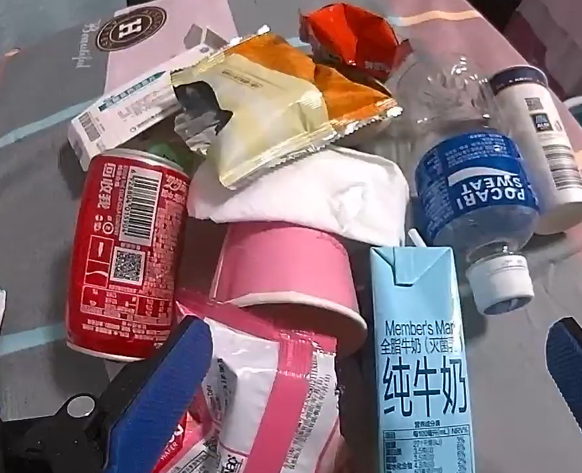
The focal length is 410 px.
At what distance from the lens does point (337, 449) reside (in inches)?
6.09

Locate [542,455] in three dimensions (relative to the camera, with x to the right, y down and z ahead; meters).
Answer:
(0.123, 0.119, 0.163)

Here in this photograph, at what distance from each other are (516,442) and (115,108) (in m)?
0.331

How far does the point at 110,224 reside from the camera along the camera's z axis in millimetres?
176

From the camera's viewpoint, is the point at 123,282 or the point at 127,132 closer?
the point at 123,282

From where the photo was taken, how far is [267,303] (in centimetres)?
15.5

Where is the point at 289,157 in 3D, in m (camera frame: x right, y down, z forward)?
(-0.001, -0.036, 0.188)

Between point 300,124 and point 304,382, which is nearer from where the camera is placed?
point 304,382

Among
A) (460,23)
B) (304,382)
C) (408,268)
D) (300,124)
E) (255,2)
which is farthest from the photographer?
(255,2)

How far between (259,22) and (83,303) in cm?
31.1

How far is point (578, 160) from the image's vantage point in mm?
254

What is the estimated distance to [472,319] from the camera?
20.5 centimetres

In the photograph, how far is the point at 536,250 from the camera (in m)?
0.221

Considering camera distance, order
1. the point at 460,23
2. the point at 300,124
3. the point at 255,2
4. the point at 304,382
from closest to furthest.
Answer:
the point at 304,382, the point at 300,124, the point at 460,23, the point at 255,2

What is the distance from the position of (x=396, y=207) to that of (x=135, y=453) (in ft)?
0.547

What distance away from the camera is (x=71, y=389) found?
202 millimetres

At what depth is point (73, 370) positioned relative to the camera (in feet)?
0.684

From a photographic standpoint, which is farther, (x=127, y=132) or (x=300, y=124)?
(x=127, y=132)

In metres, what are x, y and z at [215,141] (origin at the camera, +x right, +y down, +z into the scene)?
(-0.035, -0.042, 0.183)

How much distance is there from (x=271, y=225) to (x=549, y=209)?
0.511 feet

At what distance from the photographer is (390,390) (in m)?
0.147

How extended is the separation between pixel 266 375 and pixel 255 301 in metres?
0.028

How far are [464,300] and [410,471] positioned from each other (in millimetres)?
111
